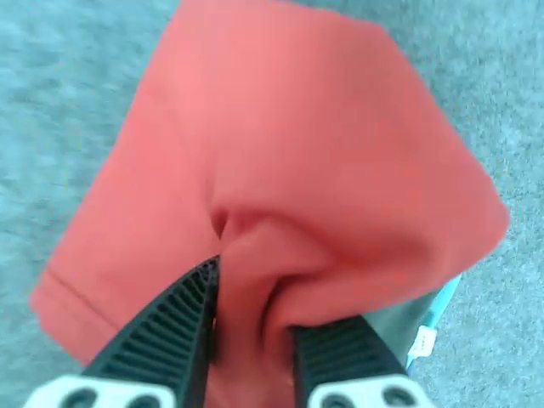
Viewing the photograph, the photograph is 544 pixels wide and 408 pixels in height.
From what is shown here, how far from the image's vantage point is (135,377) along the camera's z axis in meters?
0.08

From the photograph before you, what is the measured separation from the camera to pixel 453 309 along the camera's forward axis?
0.917 feet

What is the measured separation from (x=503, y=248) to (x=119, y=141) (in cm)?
26.9

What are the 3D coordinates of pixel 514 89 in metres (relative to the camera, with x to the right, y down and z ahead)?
(0.163, -0.080, 0.267)

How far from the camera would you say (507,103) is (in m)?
0.27

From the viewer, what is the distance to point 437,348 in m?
0.28

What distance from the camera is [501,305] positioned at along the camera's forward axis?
288 mm

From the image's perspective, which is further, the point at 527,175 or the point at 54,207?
the point at 527,175

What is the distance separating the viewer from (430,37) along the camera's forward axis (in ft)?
0.82

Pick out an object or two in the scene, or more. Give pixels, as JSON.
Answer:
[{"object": "shirt", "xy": [298, 154]}]

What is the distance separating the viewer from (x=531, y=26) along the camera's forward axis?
10.43 inches

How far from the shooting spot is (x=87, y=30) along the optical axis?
8.12 inches

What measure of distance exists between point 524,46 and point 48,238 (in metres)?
0.33

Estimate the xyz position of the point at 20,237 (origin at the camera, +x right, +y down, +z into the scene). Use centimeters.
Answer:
(-14.3, 1.8, 21.1)

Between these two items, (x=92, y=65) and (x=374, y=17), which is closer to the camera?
(x=92, y=65)

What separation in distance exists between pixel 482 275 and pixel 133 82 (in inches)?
10.51
